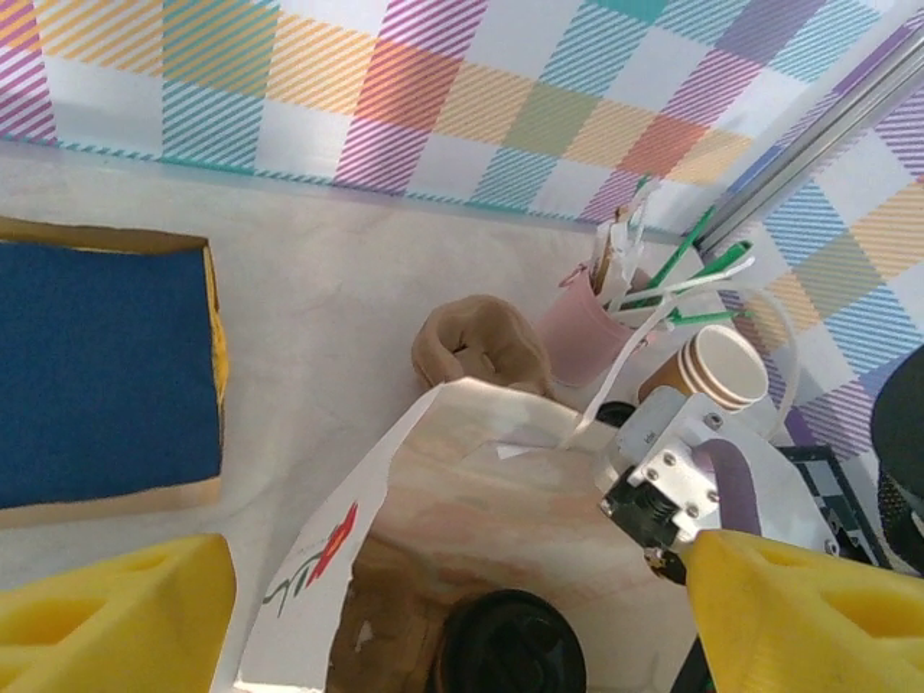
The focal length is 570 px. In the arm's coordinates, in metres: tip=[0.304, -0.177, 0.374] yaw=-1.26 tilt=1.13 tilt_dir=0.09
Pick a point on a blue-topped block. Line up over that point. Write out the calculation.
Blue-topped block: at (101, 376)
Where the gripper would land: below the picture
Gap right in the picture: about -0.128 m
Gap up in the picture: about 0.189 m
Picture right, in the arm's axes = (cos(yaw), sin(yaw)) = (cos(-1.26), sin(-1.26)) = (0.306, -0.952)
Picture up, in the arm's axes = (-sin(yaw), cos(yaw)) = (0.952, 0.306)
Move = gap right * picture right + gap up * picture up = -0.128 * (0.306, -0.952) + 0.189 * (0.952, 0.306) = (0.141, 0.180) m
Goal = tip + move = (0.304, -0.177) + (0.141, 0.180) = (0.445, 0.003) m
Distance to move = sqrt(0.141^2 + 0.180^2) = 0.229 m
Lined up before the move (within 0.02 m)? 0.229 >= 0.02, so no
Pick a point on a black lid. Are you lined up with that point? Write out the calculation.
Black lid: at (513, 650)
Where the gripper would land: below the picture
Gap right in the picture: about 0.143 m
Gap up in the picture: about 0.023 m
Picture right, in the arm's axes = (cos(yaw), sin(yaw)) = (cos(-1.26), sin(-1.26)) = (0.306, -0.952)
Picture up, in the arm's axes = (-sin(yaw), cos(yaw)) = (0.952, 0.306)
Move = gap right * picture right + gap up * picture up = 0.143 * (0.306, -0.952) + 0.023 * (0.952, 0.306) = (0.066, -0.129) m
Goal = tip + move = (0.304, -0.177) + (0.066, -0.129) = (0.370, -0.306) m
Distance to move = sqrt(0.066^2 + (-0.129)^2) = 0.145 m
Lined up (within 0.02 m)? 0.145 >= 0.02, so no
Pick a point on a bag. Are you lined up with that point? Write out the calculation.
Bag: at (477, 491)
Where the gripper would land: below the picture
Gap right in the picture: about 0.096 m
Gap up in the picture: about 0.093 m
Picture right, in the arm's axes = (cos(yaw), sin(yaw)) = (cos(-1.26), sin(-1.26)) = (0.306, -0.952)
Picture up, in the arm's axes = (-sin(yaw), cos(yaw)) = (0.952, 0.306)
Move = gap right * picture right + gap up * picture up = 0.096 * (0.306, -0.952) + 0.093 * (0.952, 0.306) = (0.118, -0.063) m
Goal = tip + move = (0.304, -0.177) + (0.118, -0.063) = (0.422, -0.240) m
Distance to move = sqrt(0.118^2 + (-0.063)^2) = 0.134 m
Lined up (within 0.02 m)? 0.134 >= 0.02, so no
